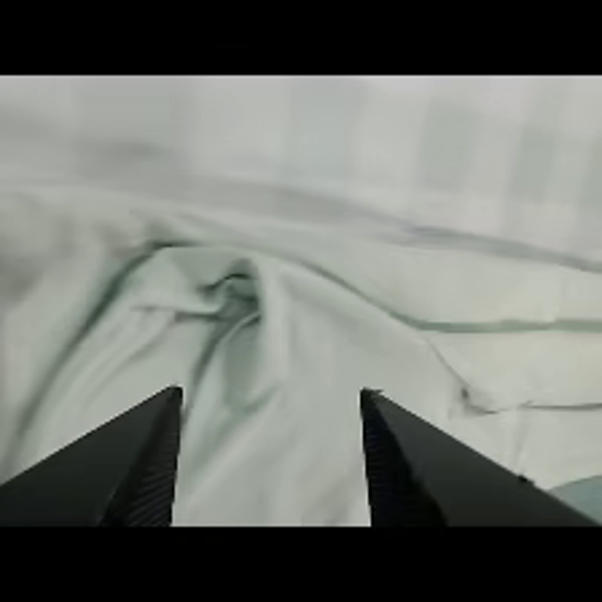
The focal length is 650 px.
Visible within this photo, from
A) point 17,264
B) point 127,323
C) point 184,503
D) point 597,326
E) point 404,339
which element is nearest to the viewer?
point 17,264

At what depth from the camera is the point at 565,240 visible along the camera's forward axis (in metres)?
0.396

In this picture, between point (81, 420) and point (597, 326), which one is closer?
point (81, 420)

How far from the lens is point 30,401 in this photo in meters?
0.214

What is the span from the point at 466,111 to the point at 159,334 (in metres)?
0.177

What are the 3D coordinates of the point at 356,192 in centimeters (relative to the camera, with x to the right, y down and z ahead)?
(3.2, -5.1, 27.5)

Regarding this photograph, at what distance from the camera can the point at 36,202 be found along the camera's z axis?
19.2 cm

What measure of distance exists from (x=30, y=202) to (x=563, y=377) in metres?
0.388

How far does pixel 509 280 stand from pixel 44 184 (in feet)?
0.887

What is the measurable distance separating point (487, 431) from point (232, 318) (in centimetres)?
23.1

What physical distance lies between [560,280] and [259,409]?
232mm

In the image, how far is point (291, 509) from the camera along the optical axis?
1.051 feet

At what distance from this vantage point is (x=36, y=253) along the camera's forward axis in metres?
0.197

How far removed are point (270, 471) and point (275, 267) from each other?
0.101m

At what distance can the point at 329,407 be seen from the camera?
31.2cm

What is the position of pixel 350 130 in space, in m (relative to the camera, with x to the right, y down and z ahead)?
(0.028, -0.073, 0.262)

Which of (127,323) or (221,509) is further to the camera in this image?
(221,509)

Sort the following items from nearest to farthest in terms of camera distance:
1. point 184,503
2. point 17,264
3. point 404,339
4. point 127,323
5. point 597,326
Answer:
point 17,264, point 127,323, point 184,503, point 404,339, point 597,326

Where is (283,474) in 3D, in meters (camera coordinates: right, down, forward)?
(0.001, 0.078, 0.308)

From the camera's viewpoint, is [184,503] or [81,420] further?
[184,503]

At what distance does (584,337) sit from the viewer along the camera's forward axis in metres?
0.455

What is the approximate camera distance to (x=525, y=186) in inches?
13.84

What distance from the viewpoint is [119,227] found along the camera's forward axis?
0.214 metres
